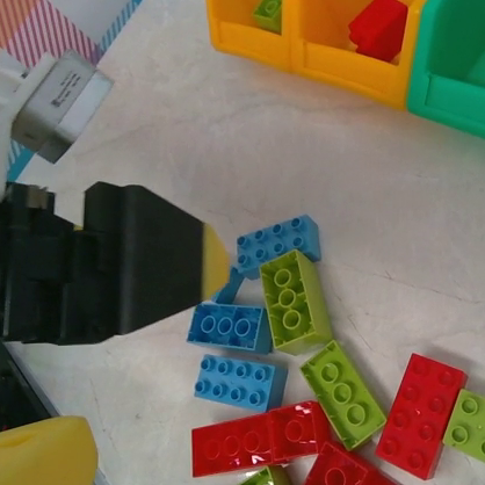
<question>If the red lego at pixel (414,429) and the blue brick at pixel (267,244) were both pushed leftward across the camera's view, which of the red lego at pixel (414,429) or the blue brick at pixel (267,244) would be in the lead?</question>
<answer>the blue brick</answer>
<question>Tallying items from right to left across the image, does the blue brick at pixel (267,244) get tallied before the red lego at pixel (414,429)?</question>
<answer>no</answer>
